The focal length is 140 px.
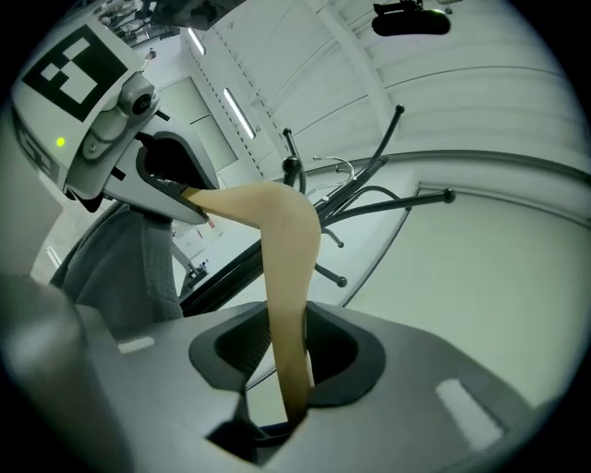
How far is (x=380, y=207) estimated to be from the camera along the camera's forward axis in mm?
190

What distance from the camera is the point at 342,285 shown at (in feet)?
0.810

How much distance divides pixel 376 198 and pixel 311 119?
60.59 inches

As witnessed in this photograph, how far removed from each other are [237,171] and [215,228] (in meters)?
2.871

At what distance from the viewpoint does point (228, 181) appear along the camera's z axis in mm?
3666

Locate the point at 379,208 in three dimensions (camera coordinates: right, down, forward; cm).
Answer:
(12.9, -3.9, 19.1)

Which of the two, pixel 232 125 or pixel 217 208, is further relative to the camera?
pixel 232 125

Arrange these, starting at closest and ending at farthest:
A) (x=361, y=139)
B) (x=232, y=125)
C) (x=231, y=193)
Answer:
(x=231, y=193) < (x=361, y=139) < (x=232, y=125)

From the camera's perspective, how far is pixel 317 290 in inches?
19.93

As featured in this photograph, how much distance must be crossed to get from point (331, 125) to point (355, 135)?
0.338 metres

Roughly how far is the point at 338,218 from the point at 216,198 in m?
0.184

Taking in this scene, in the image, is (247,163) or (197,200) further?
(247,163)

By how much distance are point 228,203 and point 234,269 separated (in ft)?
0.420

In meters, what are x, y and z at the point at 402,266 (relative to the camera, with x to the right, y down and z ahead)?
(0.503, 0.153, 0.545)

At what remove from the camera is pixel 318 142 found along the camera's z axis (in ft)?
5.908

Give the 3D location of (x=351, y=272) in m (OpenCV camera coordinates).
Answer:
(0.243, 0.163, 0.555)

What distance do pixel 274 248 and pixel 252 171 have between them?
4.463 m

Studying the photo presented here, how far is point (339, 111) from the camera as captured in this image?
4.090ft

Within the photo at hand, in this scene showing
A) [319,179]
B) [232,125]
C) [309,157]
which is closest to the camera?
[319,179]

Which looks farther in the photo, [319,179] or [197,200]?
[319,179]

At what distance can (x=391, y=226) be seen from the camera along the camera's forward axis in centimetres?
69.3

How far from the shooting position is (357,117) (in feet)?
3.807

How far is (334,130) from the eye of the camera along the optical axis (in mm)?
1480
